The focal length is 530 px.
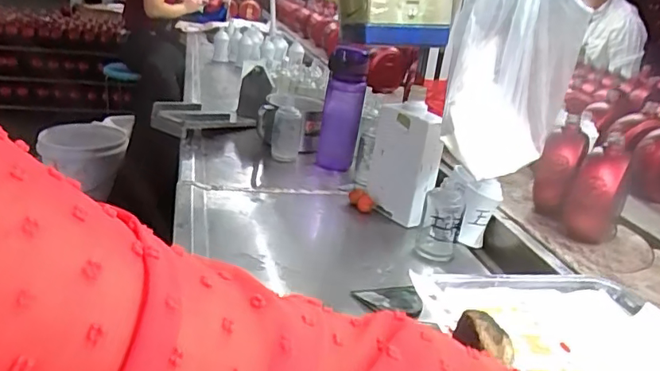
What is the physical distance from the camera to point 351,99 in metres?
1.00

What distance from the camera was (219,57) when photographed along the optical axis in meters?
1.96

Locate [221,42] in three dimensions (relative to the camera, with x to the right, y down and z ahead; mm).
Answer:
(-411, -541, 2020)

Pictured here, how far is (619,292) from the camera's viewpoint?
1.926 feet

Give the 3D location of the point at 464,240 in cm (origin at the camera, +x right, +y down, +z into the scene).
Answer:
(20.3, 8.3, 80.3)

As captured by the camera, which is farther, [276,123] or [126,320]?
[276,123]

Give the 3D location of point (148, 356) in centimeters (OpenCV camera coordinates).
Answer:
(-5.0, 4.7, 14.8)

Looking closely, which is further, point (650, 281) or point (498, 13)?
point (650, 281)

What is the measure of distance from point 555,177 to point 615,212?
3.92 inches

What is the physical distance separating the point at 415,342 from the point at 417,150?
24.21 inches

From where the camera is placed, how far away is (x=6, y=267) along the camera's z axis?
0.14m

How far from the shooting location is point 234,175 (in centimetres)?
96.8

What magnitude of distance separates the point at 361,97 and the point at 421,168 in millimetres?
264

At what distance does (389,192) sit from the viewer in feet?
2.93

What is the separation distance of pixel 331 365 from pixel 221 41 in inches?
78.10

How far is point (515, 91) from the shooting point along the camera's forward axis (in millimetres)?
609

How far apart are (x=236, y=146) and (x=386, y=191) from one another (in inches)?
14.14

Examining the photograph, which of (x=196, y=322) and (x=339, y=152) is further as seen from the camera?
(x=339, y=152)

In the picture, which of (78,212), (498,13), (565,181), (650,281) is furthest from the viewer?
(565,181)

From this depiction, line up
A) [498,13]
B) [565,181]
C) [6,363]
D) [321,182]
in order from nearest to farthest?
[6,363] < [498,13] < [565,181] < [321,182]

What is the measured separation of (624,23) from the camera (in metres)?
2.14

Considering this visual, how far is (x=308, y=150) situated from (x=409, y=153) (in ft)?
1.12

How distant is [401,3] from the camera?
0.77 metres
